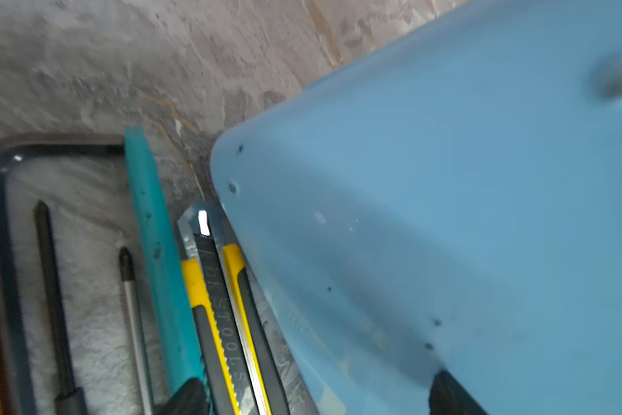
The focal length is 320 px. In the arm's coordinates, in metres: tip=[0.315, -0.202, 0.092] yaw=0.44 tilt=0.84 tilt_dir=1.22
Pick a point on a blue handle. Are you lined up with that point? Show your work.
Blue handle: at (184, 366)
Where the gripper would land, going straight down: (218, 339)
Gap right in the image ≈ -0.021 m
Gap up in the image ≈ -0.002 m
Image right, in the arm's axes = (cos(yaw), sin(yaw)) = (cos(0.44), sin(0.44)) = (0.905, 0.426)
Image up, in the arm's axes = (-sin(yaw), cos(yaw)) = (-0.426, 0.905)
Move = gap right × image right + gap up × image up = -0.021 × (0.905, 0.426) + (-0.002) × (-0.426, 0.905) = (-0.018, -0.011) m
Target = tip + move = (0.315, -0.202) + (-0.018, -0.011) = (0.297, -0.213) m
Length of the move = √((-0.018)² + (-0.011)²) = 0.021 m
Lined up (within 0.02 m)? 0.021 ≥ 0.02, so no
